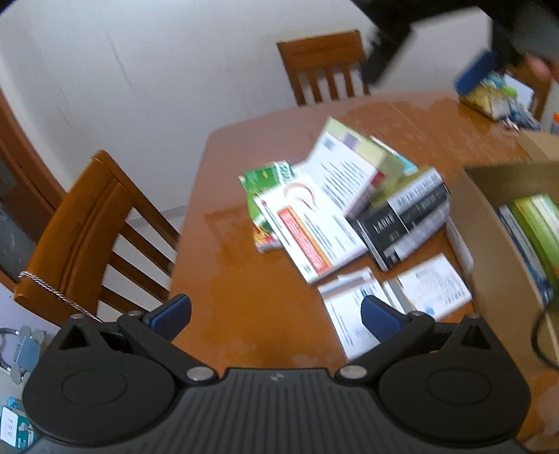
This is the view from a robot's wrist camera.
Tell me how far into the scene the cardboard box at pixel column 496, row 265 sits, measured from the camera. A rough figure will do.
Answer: 17 cm
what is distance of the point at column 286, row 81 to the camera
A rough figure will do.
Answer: 95 cm
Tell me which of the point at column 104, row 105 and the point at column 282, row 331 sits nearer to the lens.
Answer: The point at column 282, row 331
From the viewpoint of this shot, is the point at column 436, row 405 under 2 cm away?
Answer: No
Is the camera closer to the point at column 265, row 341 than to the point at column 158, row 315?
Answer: No
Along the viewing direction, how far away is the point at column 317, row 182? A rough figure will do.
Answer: 31 cm
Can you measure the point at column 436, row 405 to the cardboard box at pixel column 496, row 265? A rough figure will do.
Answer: 21 cm
